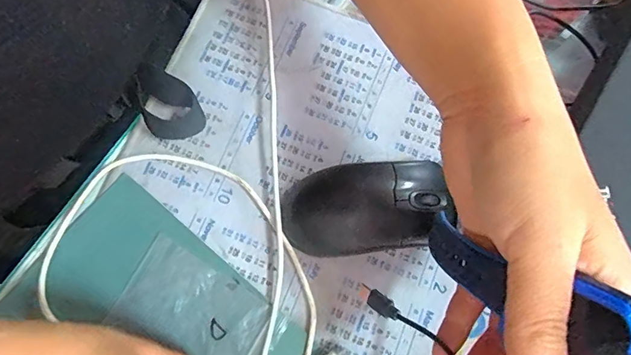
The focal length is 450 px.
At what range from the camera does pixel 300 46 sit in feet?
1.09

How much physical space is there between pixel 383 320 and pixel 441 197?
0.285ft

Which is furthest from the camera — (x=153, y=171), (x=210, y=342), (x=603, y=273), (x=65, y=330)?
(x=153, y=171)

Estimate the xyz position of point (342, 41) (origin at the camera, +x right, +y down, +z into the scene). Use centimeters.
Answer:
(2.0, -10.1, 33.5)

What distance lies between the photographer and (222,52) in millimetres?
334

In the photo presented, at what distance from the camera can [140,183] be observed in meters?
0.31

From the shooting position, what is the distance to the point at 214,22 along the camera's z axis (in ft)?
1.12

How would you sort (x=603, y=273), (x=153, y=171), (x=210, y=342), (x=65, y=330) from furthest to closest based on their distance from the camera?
(x=153, y=171) → (x=210, y=342) → (x=65, y=330) → (x=603, y=273)

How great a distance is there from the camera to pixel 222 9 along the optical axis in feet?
1.13

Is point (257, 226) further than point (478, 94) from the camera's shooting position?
Yes

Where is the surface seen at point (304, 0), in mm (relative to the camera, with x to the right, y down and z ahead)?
(-8, -135, 345)

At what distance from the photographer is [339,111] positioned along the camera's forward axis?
32.1cm

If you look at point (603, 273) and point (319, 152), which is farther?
point (319, 152)

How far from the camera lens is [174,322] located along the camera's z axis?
284mm

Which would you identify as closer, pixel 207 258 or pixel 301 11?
pixel 207 258

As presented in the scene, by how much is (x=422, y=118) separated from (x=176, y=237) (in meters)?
0.19

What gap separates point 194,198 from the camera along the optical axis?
1.012 ft

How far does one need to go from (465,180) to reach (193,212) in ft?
0.63

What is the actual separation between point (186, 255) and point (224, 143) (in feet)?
0.27

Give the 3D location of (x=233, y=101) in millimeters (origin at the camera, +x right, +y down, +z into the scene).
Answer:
(-59, -54, 326)

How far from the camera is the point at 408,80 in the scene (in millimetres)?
326

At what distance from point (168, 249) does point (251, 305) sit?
2.60 inches

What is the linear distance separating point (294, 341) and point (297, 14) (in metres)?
0.23
